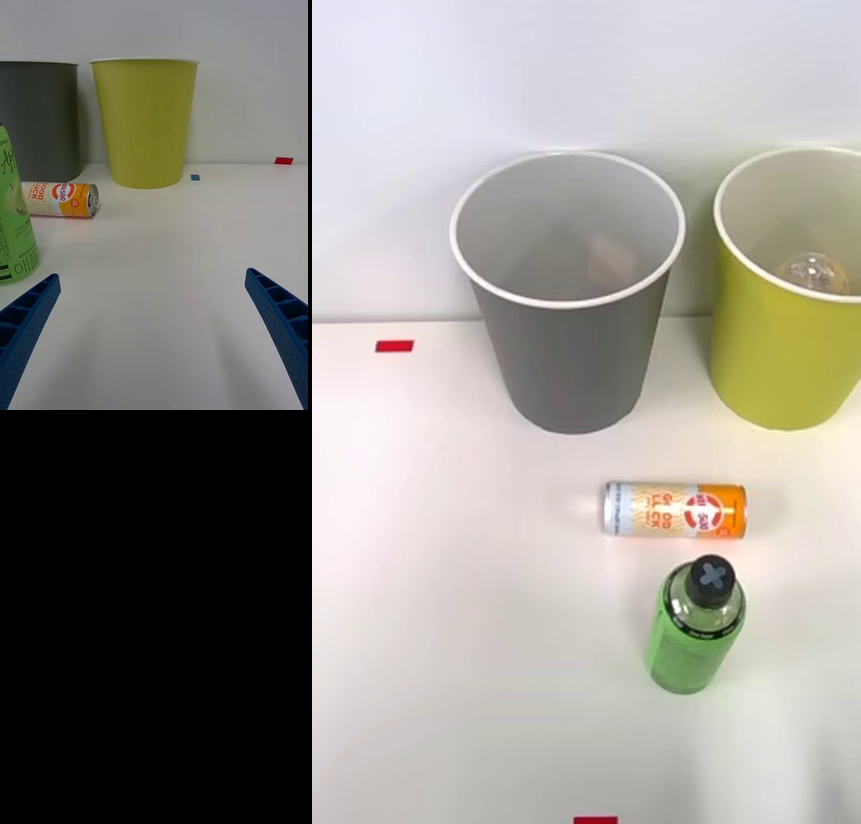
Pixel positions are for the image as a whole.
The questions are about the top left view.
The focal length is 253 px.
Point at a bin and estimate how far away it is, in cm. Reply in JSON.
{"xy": [146, 122], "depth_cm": 44.3}
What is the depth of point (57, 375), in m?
0.190
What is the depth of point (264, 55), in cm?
54.1
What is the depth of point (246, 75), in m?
0.559
